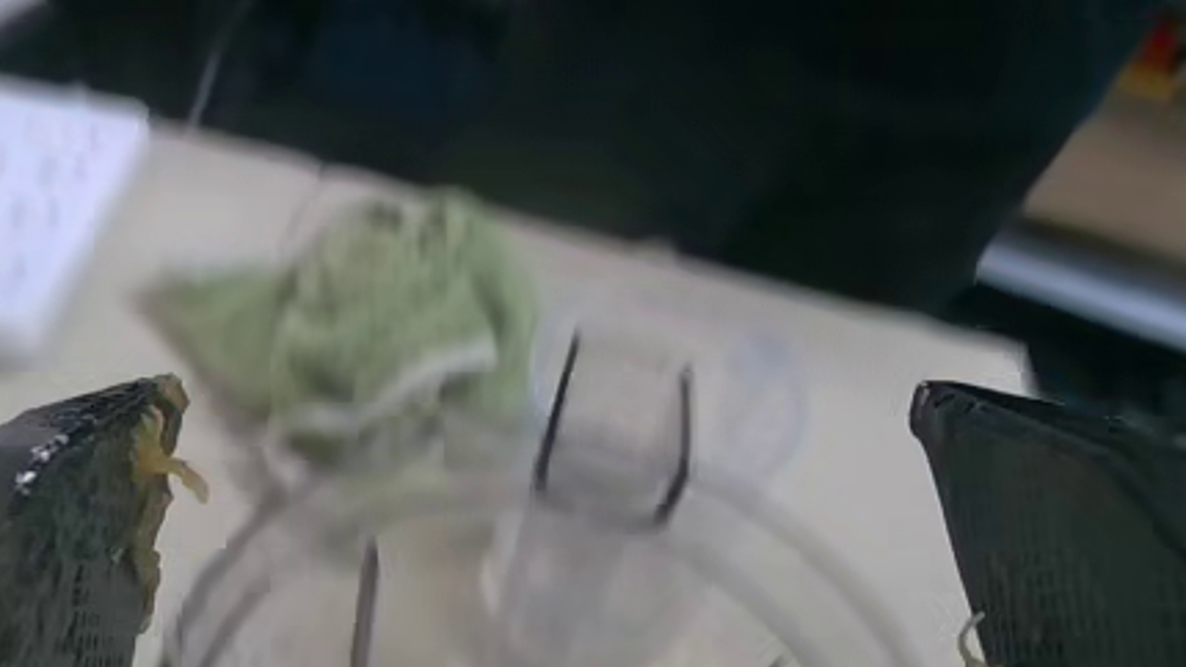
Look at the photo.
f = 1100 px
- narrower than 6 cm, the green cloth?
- no
